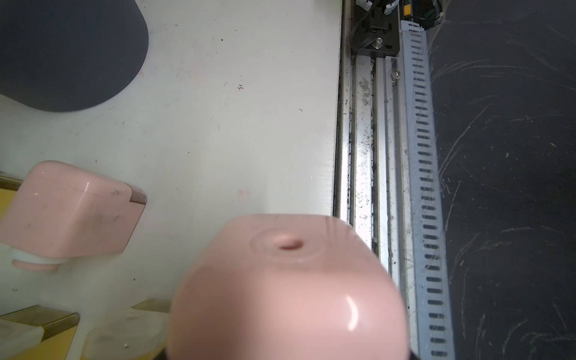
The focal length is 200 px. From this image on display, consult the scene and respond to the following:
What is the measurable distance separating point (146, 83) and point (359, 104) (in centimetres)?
29.0

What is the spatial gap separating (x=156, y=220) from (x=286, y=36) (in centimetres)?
29.5

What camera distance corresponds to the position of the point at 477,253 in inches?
9.33

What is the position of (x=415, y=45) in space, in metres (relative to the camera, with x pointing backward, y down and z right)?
(-0.308, -0.193, 0.195)

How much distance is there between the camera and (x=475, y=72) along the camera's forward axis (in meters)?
0.302

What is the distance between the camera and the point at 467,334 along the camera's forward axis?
8.48 inches

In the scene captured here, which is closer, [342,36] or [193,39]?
[193,39]

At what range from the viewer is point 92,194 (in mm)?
164

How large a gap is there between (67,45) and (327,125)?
0.923 ft

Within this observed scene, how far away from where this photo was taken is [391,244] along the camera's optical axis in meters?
0.235

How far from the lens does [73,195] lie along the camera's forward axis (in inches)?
6.17

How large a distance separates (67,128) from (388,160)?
0.404 metres

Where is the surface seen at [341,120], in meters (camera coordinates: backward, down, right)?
(-0.274, -0.075, 0.073)

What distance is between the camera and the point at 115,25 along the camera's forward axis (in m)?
0.222

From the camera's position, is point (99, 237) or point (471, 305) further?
point (471, 305)

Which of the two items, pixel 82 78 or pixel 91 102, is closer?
pixel 82 78

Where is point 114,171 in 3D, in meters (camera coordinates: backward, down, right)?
(-0.238, -0.009, -0.206)

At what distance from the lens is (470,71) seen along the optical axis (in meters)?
0.302

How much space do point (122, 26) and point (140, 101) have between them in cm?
7.7

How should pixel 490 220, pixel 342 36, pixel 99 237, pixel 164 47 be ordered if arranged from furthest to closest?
pixel 342 36
pixel 164 47
pixel 490 220
pixel 99 237

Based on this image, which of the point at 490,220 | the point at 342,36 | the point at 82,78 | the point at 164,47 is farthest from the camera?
the point at 342,36

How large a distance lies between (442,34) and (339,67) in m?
0.179

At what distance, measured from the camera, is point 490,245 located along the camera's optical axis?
240mm
